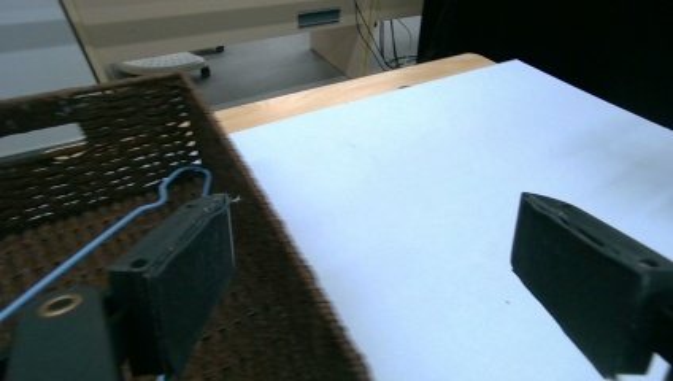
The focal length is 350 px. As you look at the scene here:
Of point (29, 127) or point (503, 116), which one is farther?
point (503, 116)

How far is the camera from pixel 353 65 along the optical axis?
185.7cm

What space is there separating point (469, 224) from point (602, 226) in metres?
0.289

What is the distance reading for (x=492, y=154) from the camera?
44.0cm

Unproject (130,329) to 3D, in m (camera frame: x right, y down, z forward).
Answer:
(-0.038, 0.026, 0.063)

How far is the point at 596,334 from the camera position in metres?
0.069

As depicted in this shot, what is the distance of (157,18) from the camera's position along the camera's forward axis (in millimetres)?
1207

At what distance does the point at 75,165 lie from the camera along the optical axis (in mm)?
308

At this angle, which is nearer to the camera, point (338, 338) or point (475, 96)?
point (338, 338)

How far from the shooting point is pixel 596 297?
2.69 inches

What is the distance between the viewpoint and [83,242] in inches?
12.06

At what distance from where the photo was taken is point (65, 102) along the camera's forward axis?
0.905 feet

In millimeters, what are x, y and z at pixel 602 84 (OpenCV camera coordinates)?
(702, -280, 903)

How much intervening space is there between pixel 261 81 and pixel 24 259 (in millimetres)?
1657

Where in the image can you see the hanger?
(102,237)

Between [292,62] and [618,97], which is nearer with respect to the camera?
[618,97]

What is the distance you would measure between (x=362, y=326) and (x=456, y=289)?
0.089 metres

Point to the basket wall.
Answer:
(262, 262)

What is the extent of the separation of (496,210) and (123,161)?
1.246 feet
